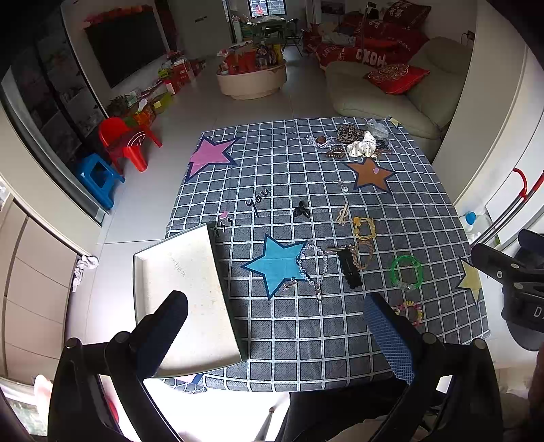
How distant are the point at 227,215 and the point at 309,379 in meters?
0.38

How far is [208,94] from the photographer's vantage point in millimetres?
2186

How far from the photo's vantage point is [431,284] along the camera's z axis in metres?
0.33

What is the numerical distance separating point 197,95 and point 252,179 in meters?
2.62

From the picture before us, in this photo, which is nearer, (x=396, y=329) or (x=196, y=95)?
(x=396, y=329)

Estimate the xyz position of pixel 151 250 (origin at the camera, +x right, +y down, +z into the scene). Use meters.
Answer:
(-0.287, 0.042, 0.429)

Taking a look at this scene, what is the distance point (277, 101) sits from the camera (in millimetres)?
1828

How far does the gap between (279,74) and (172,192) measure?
1.61 meters

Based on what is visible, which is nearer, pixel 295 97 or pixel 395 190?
pixel 395 190

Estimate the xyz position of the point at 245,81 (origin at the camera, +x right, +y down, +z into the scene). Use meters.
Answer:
(-0.283, -1.493, 1.674)

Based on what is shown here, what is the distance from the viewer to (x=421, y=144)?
36.30 inches

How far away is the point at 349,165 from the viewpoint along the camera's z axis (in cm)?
51.4

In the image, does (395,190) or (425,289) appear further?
(395,190)

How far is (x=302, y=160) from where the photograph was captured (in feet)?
1.76

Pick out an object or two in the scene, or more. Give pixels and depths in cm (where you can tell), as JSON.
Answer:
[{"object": "white tray", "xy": [184, 282], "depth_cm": 39.3}, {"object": "black clip", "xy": [349, 269], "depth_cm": 37.2}, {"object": "blue star", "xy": [277, 264], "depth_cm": 39.9}, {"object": "clear bead chain", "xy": [315, 269]}]

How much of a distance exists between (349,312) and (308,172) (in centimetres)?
34.3

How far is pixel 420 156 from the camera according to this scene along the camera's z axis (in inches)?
20.31

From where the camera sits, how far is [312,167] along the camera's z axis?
51.8 centimetres
